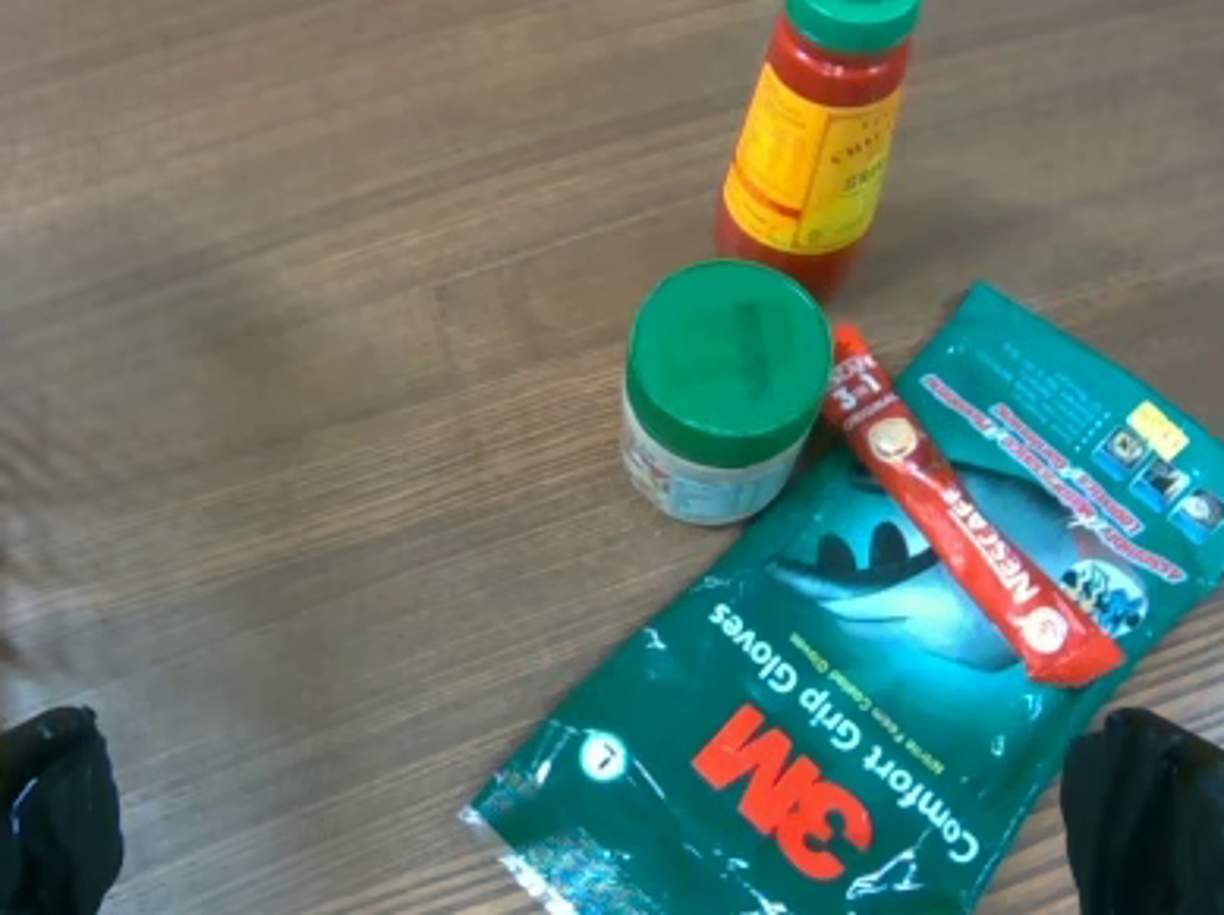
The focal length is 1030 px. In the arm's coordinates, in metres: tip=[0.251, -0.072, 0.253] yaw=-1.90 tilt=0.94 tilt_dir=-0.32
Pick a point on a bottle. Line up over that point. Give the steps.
Bottle: at (797, 209)
Where the gripper would land: (608, 881)
Error right in the picture: about 0.066 m
Error up in the picture: about 0.218 m
Picture right, in the arm's axes = (cos(yaw), sin(yaw)) = (cos(-1.90), sin(-1.90)) = (-0.323, -0.946)
Picture up, in the arm's axes = (-sin(yaw), cos(yaw)) = (0.946, -0.323)
Move = error right * picture right + error up * picture up = 0.066 * (-0.323, -0.946) + 0.218 * (0.946, -0.323) = (0.185, -0.133) m
New position = tip + move = (0.251, -0.072) + (0.185, -0.133) = (0.436, -0.205) m
Length of the move = sqrt(0.185^2 + (-0.133)^2) = 0.228 m
Lined up before the move (within 0.02 m)? 0.228 >= 0.02, so no
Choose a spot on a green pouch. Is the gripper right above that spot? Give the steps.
Green pouch: at (763, 803)
Where the gripper would land: (608, 881)
Error right in the picture: about 0.049 m
Error up in the picture: about 0.023 m
Picture right, in the arm's axes = (cos(yaw), sin(yaw)) = (cos(-1.90), sin(-1.90)) = (-0.323, -0.946)
Picture up, in the arm's axes = (-sin(yaw), cos(yaw)) = (0.946, -0.323)
Move = error right * picture right + error up * picture up = 0.049 * (-0.323, -0.946) + 0.023 * (0.946, -0.323) = (0.006, -0.054) m
New position = tip + move = (0.251, -0.072) + (0.006, -0.054) = (0.257, -0.126) m
Length of the move = sqrt(0.006^2 + (-0.054)^2) = 0.054 m
Lined up (within 0.02 m)? 0.054 >= 0.02, so no
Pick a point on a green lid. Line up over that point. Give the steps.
Green lid: at (725, 366)
Where the gripper would land: (608, 881)
Error right in the picture: about 0.036 m
Error up in the picture: about 0.145 m
Picture right, in the arm's axes = (cos(yaw), sin(yaw)) = (cos(-1.90), sin(-1.90)) = (-0.323, -0.946)
Picture up, in the arm's axes = (-sin(yaw), cos(yaw)) = (0.946, -0.323)
Move = error right * picture right + error up * picture up = 0.036 * (-0.323, -0.946) + 0.145 * (0.946, -0.323) = (0.126, -0.081) m
New position = tip + move = (0.251, -0.072) + (0.126, -0.081) = (0.377, -0.153) m
Length of the move = sqrt(0.126^2 + (-0.081)^2) = 0.150 m
Lined up before the move (within 0.02 m)? 0.150 >= 0.02, so no
